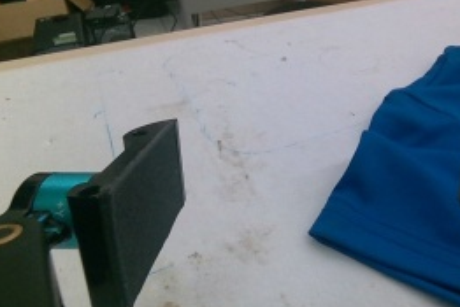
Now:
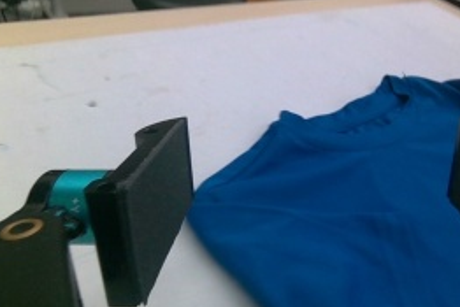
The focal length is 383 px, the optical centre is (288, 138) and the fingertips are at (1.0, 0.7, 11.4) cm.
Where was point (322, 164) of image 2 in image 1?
out of view
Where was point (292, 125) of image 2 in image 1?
[459, 53]
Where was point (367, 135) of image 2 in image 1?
out of view
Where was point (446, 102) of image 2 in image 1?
out of view
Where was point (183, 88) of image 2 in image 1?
[351, 46]
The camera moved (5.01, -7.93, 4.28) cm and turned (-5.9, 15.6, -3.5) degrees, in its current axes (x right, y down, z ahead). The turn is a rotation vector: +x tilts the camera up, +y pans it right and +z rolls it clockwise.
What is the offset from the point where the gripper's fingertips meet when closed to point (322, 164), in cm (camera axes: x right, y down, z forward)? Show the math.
Match in image 1: out of view, so can't triangulate
Depth by eye ≈ 24.8 cm
Right of the camera = (x - centre x) * depth / focal length = (322 - 288) * 24.8 / 383 = 2.2 cm
Down from the camera = (y - centre y) * depth / focal length = (164 - 138) * 24.8 / 383 = 1.7 cm
Offset = (right, down, depth) - fingertips = (2.2, 1.7, 24.8) - (1.0, 0.7, 11.4) = (1.2, 1.0, 13.4) cm
If I closed now, would that point be between the fingertips? no
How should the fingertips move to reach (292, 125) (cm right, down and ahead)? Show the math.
Match in image 1: (459, 53)
Lens distortion: small
Without the rotation = (459, 53) rotated by (5.9, -15.6, 3.5) degrees = (353, 26)
Disparity in y = 26 - 125 = -99 px
Pixels from centre = 26 - 138 = -112 px
Depth = (focal length * move down - pixels from centre * move ahead) / disparity = (383 * (-7.93) - (-112) * 4.28) / (-99) = (-3037.19 - (-479.36)) / (-99) = -2557.83 / (-99) = 25.8 cm
Right of the camera = (x - centre x) * depth / focal length = (292 - 288) * 25.8 / 383 = 0.3 cm
Down from the camera = (y - centre y) * depth / focal length = (125 - 138) * 25.8 / 383 = -0.9 cm
Offset = (right, down, depth) - fingertips = (0.3, -0.9, 25.8) - (1.0, 0.7, 11.4) = (-0.7, -1.6, 14.4) cm
If I closed now, would that point be between the fingertips? no
